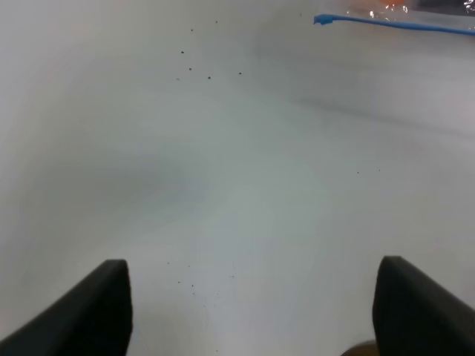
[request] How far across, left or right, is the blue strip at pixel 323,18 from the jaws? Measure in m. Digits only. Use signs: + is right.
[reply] +0.092
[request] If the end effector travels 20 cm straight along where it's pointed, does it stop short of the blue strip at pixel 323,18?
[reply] yes
